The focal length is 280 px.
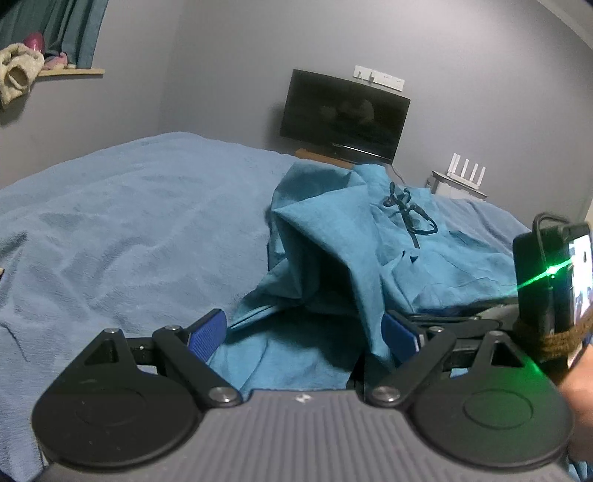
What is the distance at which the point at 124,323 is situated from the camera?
22.0 centimetres

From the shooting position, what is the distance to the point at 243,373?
207mm

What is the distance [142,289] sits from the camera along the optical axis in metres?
0.255

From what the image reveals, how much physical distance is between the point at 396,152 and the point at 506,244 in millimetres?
1206

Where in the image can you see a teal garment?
[334,252]

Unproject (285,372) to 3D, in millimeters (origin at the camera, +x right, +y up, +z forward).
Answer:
(-15, -104, 219)

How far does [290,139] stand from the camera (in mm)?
1797

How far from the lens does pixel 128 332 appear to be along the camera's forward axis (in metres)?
0.214

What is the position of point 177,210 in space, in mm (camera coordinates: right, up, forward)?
(-197, 63, 405)

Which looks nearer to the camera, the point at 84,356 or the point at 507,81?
the point at 84,356

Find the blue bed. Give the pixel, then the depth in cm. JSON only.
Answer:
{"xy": [130, 223], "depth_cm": 34.1}

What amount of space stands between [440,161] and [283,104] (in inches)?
44.62

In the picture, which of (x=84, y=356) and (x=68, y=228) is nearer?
(x=84, y=356)

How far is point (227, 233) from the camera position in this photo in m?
0.380

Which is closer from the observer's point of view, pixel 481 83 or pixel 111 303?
pixel 111 303

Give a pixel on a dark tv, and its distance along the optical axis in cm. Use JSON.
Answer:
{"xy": [345, 117], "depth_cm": 153.5}

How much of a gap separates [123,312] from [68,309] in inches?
2.96

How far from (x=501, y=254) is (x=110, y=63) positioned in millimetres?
2308

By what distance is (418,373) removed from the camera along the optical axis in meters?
0.069

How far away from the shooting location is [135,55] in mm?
1376
